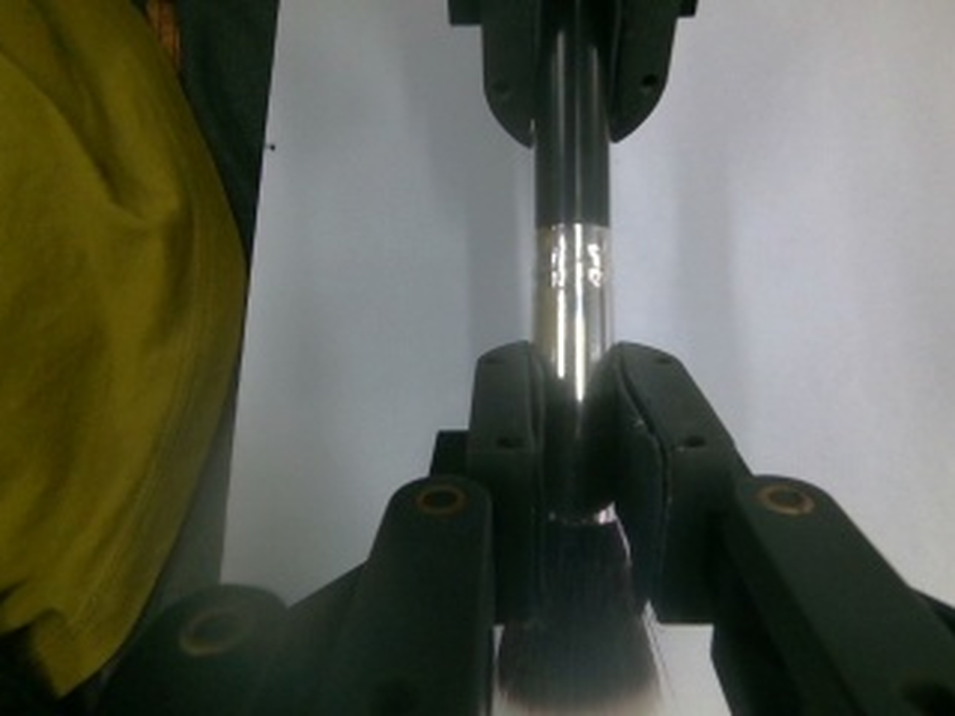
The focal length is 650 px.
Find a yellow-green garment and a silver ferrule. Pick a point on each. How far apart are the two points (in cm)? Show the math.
Yellow-green garment: pixel (67, 261), depth: about 22.7 cm
Silver ferrule: pixel (574, 272), depth: about 8.4 cm
Offset across the image: about 16.7 cm
Depth offset = 22.7 - 8.4 = 14.3 cm
Straight-line distance = sqrt(offset across the image^2 + depth offset^2) = sqrt(16.7^2 + 14.3^2) = 22.0 cm
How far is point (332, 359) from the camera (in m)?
0.162
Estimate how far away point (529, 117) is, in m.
0.091
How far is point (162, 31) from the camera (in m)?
0.280
